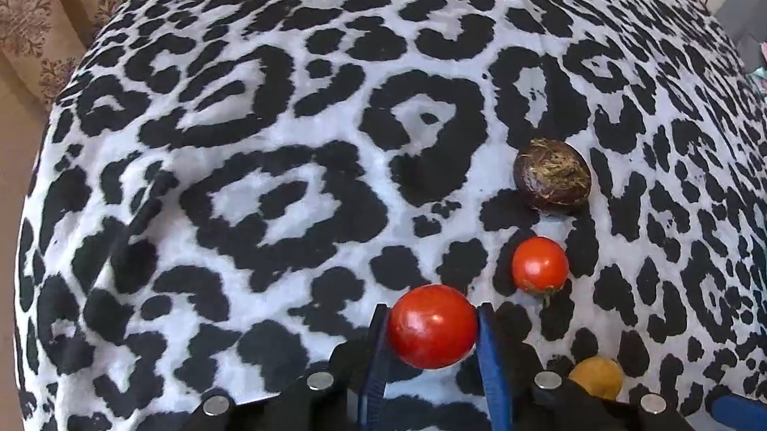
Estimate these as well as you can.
* **estimated width of the red tomato seen at column 432, row 330:** 2.9 cm.
* **camera depth of the red tomato seen at column 432, row 330:** 10.5 cm.
* **distance from camera to the cloth seen at column 289, row 135:** 16.6 cm.
* **distance camera to the dark fruit seen at column 552, row 178:** 16.5 cm.
